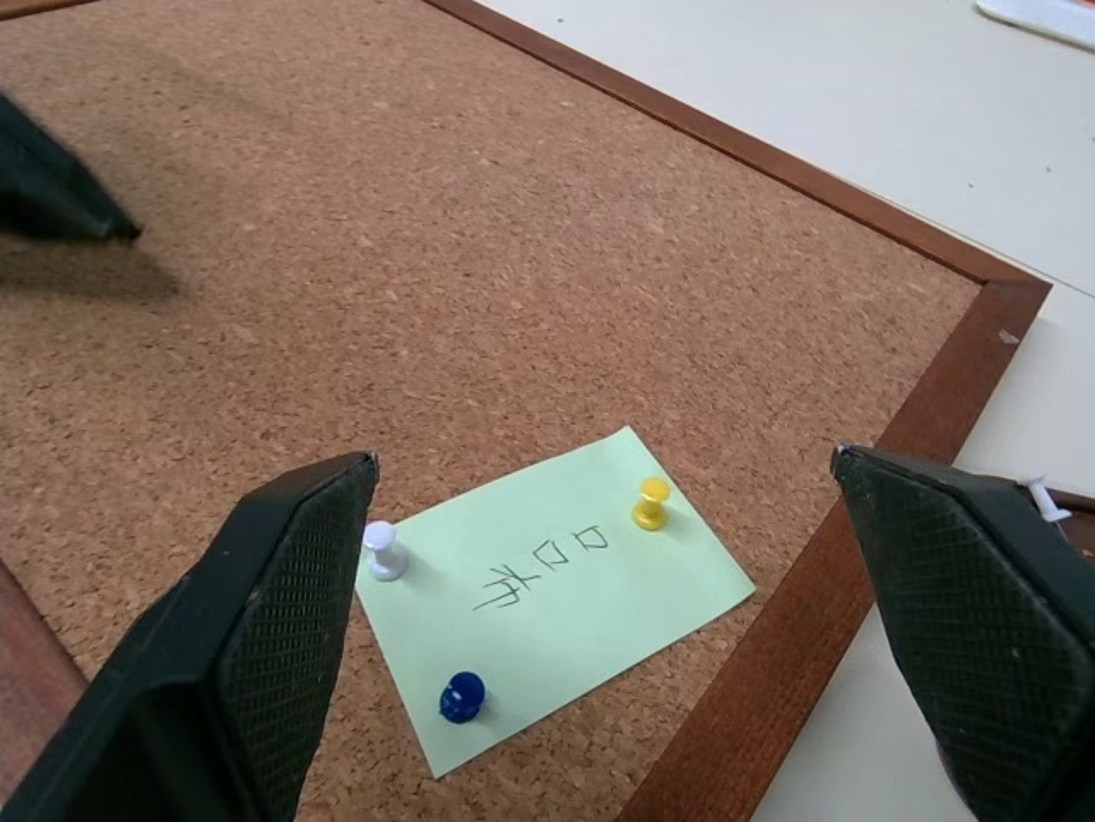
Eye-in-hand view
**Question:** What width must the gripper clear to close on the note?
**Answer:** 0.050 m

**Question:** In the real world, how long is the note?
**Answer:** 0.075 m

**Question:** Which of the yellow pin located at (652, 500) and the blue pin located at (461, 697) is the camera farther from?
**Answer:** the yellow pin

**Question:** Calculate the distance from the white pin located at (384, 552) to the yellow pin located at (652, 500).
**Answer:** 0.058 m

